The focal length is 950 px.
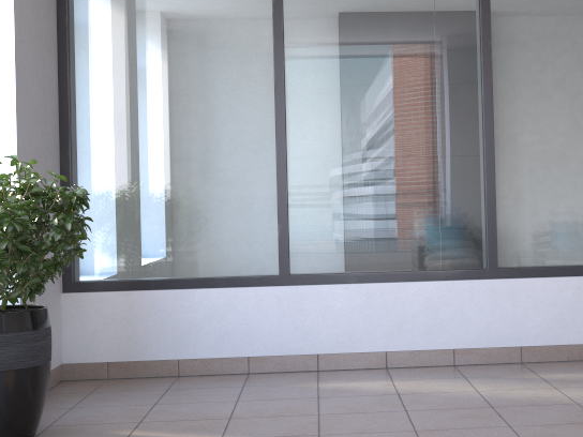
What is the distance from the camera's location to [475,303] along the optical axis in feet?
18.2

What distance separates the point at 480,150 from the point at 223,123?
1.53 m

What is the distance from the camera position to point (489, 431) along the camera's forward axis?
388 cm

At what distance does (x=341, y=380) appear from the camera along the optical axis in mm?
5211

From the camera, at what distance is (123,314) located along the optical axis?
5.58 m

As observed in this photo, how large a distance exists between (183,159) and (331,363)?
147 cm

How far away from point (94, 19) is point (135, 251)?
1.37m

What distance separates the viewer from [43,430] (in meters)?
4.31

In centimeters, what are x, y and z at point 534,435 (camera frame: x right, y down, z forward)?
(97, 87, 376)

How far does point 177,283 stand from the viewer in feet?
18.4

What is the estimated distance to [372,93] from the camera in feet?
18.4

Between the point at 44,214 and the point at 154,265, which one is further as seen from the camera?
the point at 154,265

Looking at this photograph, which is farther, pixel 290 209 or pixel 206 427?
pixel 290 209

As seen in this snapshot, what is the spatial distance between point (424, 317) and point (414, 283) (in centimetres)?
21

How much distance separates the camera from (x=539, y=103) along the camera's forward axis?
5580mm

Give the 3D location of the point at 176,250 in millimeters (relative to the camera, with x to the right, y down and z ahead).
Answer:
(-665, 183, 5638)

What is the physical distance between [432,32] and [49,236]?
8.74ft

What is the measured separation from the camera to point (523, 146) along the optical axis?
5584mm

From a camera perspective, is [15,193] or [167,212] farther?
[167,212]

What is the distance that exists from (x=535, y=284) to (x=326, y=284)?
1236 millimetres

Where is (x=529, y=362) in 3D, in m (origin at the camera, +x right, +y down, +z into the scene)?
(1.41, 0.85, 5.53)
